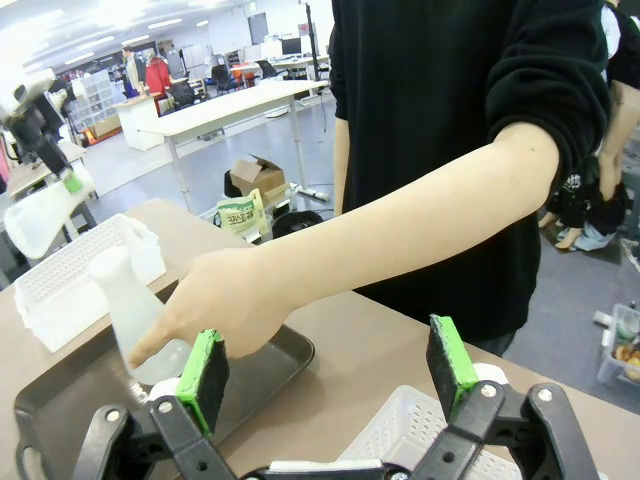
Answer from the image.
Camera-to-point (402, 175) range? (in m) 0.428 m.
Camera-to-point (107, 162) range? (in m) 4.718 m.
Camera-to-point (455, 50) range? (in m) 0.317 m.
